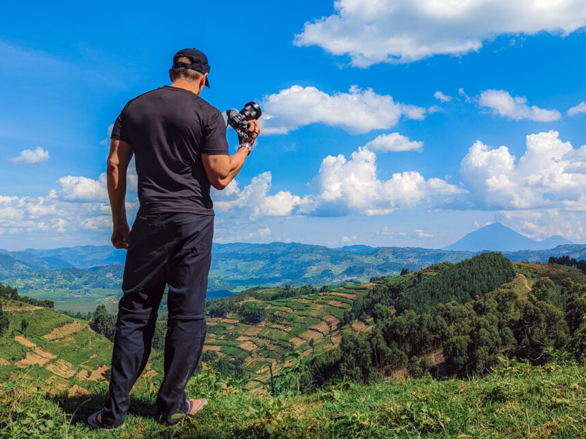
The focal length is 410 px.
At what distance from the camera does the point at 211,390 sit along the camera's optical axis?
16.7 feet

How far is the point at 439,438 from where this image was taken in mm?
3205

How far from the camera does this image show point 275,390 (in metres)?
5.18

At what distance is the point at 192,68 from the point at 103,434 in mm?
3620

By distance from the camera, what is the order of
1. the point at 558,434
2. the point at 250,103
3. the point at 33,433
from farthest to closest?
the point at 250,103 > the point at 33,433 > the point at 558,434

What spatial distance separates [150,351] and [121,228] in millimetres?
1352

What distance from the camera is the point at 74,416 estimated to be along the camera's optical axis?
13.8ft

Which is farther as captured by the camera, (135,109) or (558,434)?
(135,109)

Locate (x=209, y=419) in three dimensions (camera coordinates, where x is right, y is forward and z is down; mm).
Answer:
(-790, 3930, 1906)

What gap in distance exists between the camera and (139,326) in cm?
413

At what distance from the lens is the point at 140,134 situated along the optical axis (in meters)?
4.07

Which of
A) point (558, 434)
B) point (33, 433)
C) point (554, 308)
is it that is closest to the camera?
point (558, 434)

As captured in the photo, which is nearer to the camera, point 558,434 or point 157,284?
point 558,434

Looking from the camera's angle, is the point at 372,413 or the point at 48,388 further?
the point at 48,388

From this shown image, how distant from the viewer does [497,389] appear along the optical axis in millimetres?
3937

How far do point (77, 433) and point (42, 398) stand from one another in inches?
24.5

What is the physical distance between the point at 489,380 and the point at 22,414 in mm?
5031

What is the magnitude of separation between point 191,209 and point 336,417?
234 centimetres

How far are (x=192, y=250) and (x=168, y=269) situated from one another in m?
0.30

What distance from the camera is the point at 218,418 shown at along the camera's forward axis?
3.94 m

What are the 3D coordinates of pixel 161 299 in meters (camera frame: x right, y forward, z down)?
(-1.33, 4.23, 0.81)

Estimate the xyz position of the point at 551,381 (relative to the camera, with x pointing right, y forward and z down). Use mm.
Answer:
(2694, 4140, 1687)

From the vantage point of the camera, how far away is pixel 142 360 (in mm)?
4295
